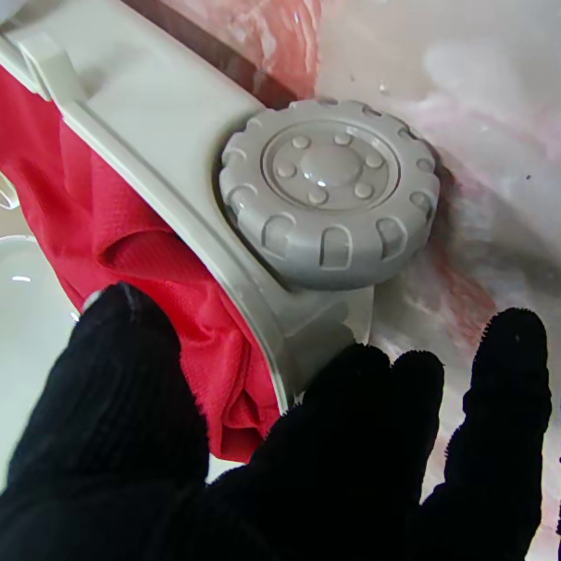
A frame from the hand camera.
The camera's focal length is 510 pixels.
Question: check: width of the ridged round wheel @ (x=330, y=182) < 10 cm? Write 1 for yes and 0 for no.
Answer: 1

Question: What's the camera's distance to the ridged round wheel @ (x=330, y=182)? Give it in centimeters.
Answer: 11.7 cm

